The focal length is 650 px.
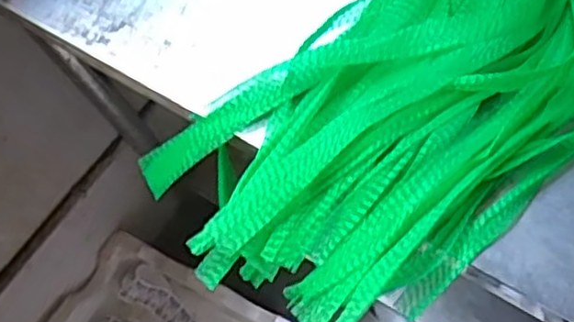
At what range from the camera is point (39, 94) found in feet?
2.980

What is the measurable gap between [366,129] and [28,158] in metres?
0.614

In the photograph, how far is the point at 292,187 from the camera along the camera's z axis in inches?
20.60

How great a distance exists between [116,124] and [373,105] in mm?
594

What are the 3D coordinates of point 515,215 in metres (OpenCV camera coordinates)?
(0.183, 0.044, 0.502)

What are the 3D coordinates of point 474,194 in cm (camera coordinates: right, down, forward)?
(14.9, 2.7, 50.3)

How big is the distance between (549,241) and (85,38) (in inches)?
17.89

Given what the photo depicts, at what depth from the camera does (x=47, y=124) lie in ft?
3.135

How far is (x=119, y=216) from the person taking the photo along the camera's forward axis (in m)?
1.280

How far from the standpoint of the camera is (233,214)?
21.11 inches

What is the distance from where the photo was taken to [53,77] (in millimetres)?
909

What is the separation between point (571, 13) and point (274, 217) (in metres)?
0.302

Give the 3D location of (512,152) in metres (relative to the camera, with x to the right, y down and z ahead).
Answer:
(0.183, -0.006, 0.507)

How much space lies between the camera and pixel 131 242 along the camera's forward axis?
1.286 metres

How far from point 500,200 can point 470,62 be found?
0.118 metres

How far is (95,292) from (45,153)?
1.275 feet

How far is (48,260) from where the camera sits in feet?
4.113

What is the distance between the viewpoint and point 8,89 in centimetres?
86.8
